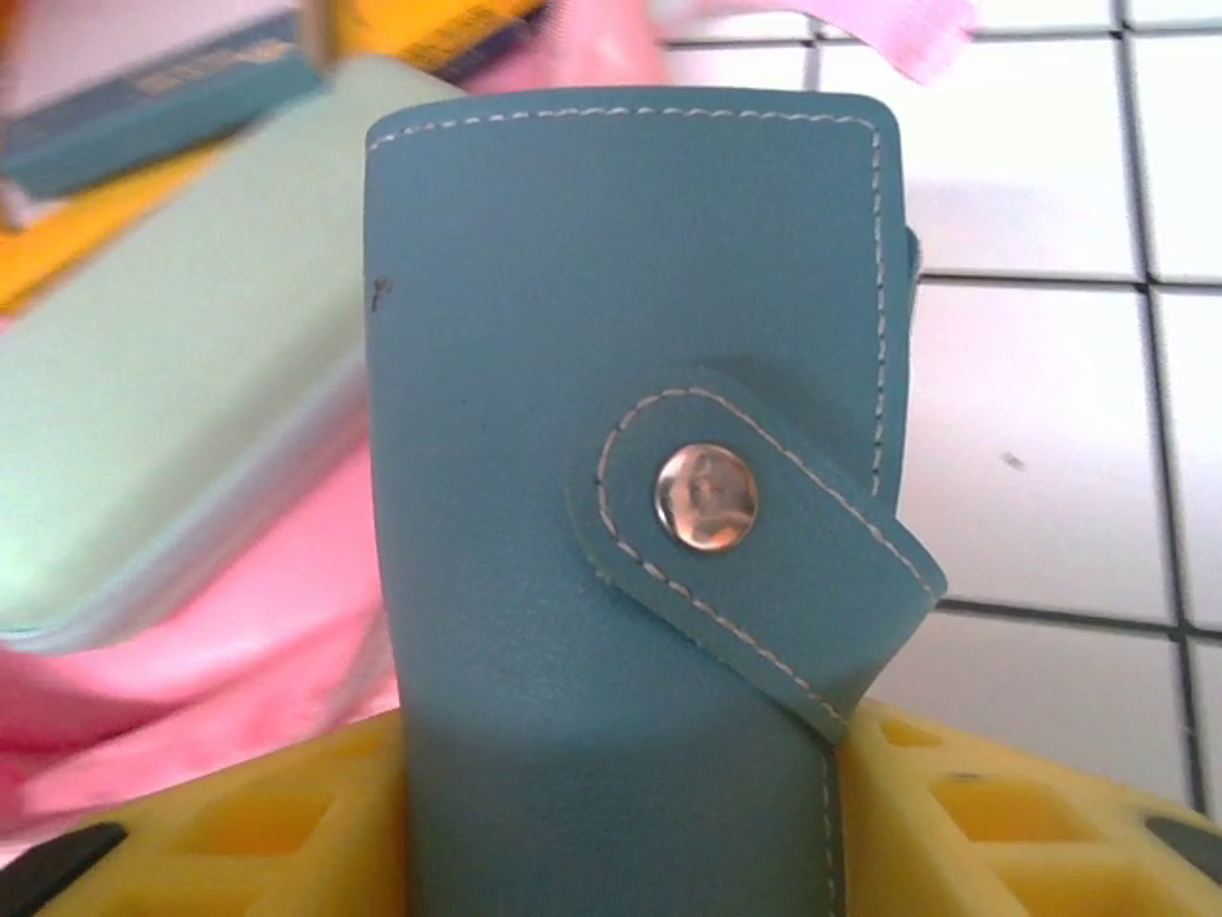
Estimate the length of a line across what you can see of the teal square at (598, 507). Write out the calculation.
Actual span ≈ 5.3 cm
Edge pixels: (377, 518), (897, 493)
Span in pixels = √((897 - 377)² + (518 - 493)²) = 521 px
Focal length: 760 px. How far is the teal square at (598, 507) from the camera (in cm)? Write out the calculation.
Depth = focal length · actual span / span in pixels = 760 · 5.3 / 521 = 7.7 cm
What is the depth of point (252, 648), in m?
0.196
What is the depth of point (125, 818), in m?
0.065
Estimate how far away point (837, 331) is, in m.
0.073
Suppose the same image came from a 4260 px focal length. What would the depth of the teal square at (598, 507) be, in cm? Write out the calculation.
Depth = focal length · actual span / span in pixels = 4260 · 5.3 / 521 = 43.3 cm
